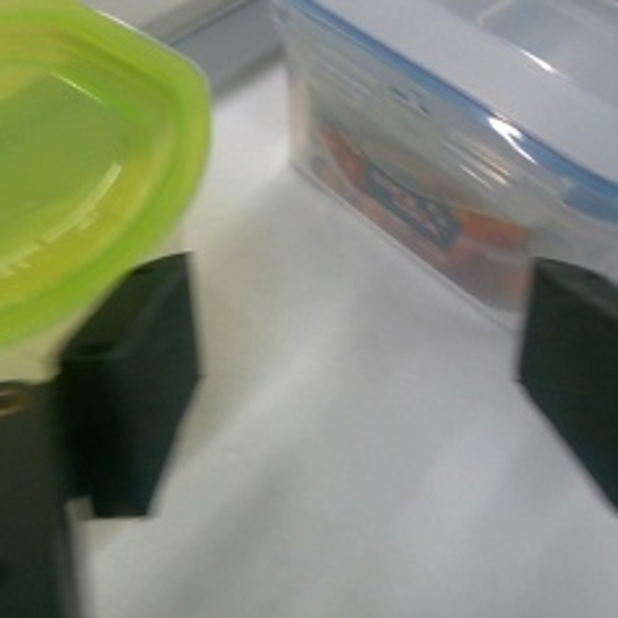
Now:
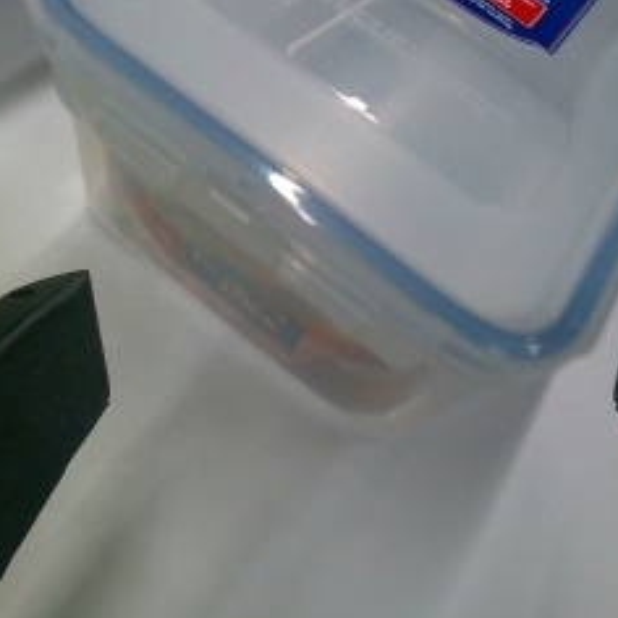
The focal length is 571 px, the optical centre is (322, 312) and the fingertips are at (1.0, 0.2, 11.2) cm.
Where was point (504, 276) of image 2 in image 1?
out of view
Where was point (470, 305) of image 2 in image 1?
[599, 169]
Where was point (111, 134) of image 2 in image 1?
[321, 73]
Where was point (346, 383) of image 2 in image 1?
[495, 277]
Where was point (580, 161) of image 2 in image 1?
out of view
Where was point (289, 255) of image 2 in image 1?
[448, 142]
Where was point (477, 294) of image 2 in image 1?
[606, 162]
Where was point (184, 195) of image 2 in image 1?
[370, 115]
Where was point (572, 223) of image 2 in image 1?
out of view
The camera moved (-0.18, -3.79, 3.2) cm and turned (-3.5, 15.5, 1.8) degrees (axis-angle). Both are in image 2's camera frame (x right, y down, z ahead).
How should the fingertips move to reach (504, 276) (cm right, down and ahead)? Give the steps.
Same point in image 1: out of view, so can't triangulate
Depth by eye ≈ 10.0 cm
Right of the camera = (x − centre x) × depth / focal length = (504 − 322) × 10.0 / 571 = 3.2 cm
Down from the camera = (y − centre y) × depth / focal length = (276 − 312) × 10.0 / 571 = -0.6 cm
Offset = (right, down, depth) − fingertips = (3.2, -0.6, 10.0) − (1.0, 0.2, 11.2) = (2.2, -0.8, -1.2) cm
Between the fingers? maybe
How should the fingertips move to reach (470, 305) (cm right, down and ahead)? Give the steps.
Same point in image 1: (599, 169)
Lens distortion: small
With the camera's turn undone = (599, 169) rotated by (3.5, -15.5, -1.8) degrees = (425, 139)
Shift in y = 139 − 305 = -166 px
Pixels from centre = 139 − 312 = -173 px
Depth = (focal length × move down − pixels from centre × move ahead) / shift = (571 × (-3.79) − (-173) × 3.2) / (-166) = (-2164.09 − (-553.6)) / (-166) = -1610.49 / (-166) = 9.7 cm
Right of the camera = (x − centre x) × depth / focal length = (470 − 322) × 9.7 / 571 = 2.5 cm
Down from the camera = (y − centre y) × depth / focal length = (305 − 312) × 9.7 / 571 = -0.1 cm
Offset = (right, down, depth) − fingertips = (2.5, -0.1, 9.7) − (1.0, 0.2, 11.2) = (1.5, -0.3, -1.5) cm
Between the fingers? yes
